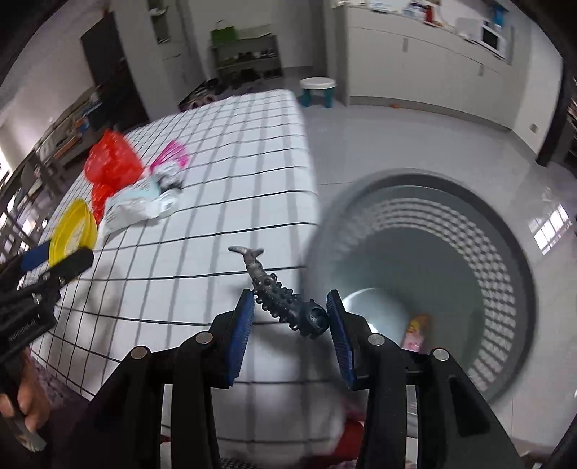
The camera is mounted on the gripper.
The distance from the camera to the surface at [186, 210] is 9.9 inches.
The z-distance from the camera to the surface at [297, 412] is 4.8 inches.
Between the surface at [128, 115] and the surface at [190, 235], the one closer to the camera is the surface at [190, 235].
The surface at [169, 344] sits 6.2 inches from the camera.
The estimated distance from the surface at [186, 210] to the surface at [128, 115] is 119.5 inches.
